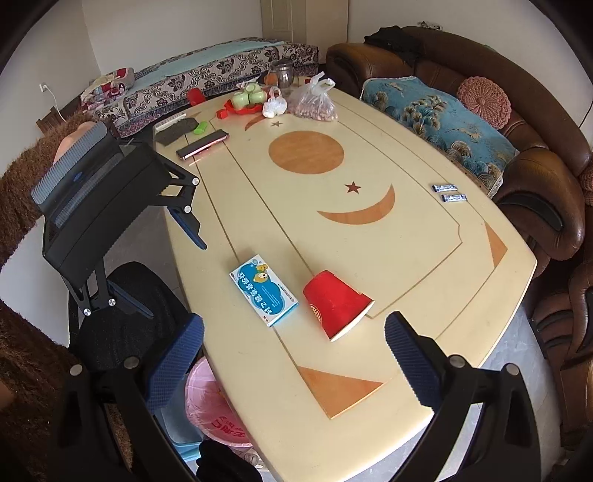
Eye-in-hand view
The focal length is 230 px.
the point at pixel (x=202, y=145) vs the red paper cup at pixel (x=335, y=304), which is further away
the point at pixel (x=202, y=145)
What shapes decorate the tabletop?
A circle, crescent, stars and triangles
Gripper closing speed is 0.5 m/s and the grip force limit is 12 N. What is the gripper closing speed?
The gripper closing speed is 0.5 m/s.
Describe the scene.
A large cream table with brown inlaid shapes stands in a room with a brown leather sofa and a bed. On it are a red paper cup on its side, a blue and white box, two small batteries, plastic bags and some green fruit. Dark gripper parts show at the left and bottom of the view.
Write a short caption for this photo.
Gripper arms reach over a cream table scattered with household items.
